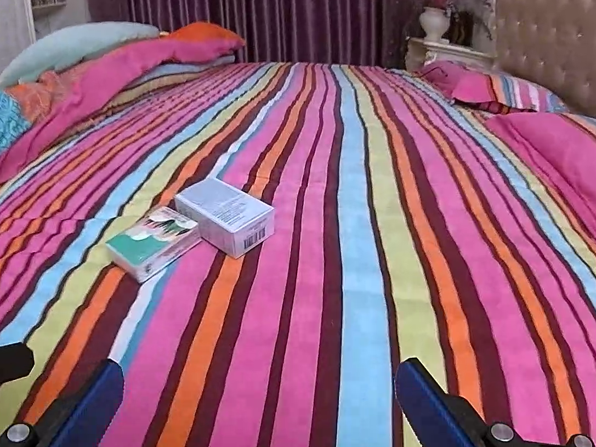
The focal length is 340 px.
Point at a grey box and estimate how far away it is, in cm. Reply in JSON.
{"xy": [227, 221], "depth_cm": 26.3}
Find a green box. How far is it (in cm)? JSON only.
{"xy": [153, 241], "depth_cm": 26.4}
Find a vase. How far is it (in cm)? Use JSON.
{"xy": [433, 26], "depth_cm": 125.5}
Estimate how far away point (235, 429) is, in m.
0.166
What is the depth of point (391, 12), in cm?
172.9
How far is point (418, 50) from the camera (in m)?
1.312
